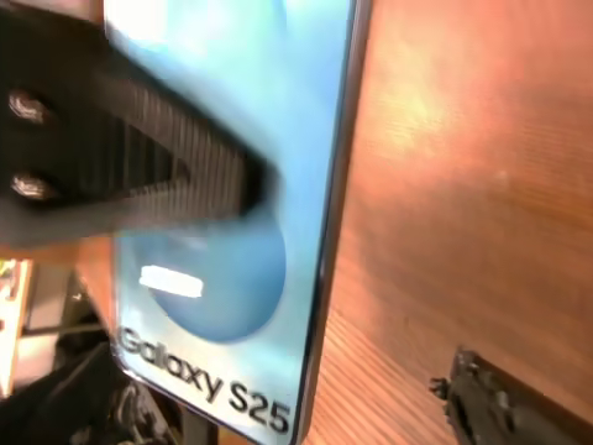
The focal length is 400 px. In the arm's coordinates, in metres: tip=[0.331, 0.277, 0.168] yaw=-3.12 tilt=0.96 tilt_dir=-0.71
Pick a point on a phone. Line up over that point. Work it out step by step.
Phone: pixel (221, 282)
Going straight down, the gripper lands at: (285, 368)
Error right in the image ≈ -0.013 m
Error up in the image ≈ 0.020 m
Image right, in the arm's axes = (cos(yaw), sin(yaw)) = (cos(-3.12), sin(-3.12)) = (-1.000, -0.022)
Image up, in the arm's axes = (-sin(yaw), cos(yaw)) = (0.022, -1.000)
Move = error right * image right + error up * image up = -0.013 * (-1.000, -0.022) + 0.020 * (0.022, -1.000) = (0.013, -0.020) m
Goal = tip + move = (0.331, 0.277) + (0.013, -0.020) = (0.344, 0.257) m
Length of the move = sqrt(0.013^2 + (-0.020)^2) = 0.024 m
Lined up to begin with (within 0.02 m)? 0.024 >= 0.02, so no
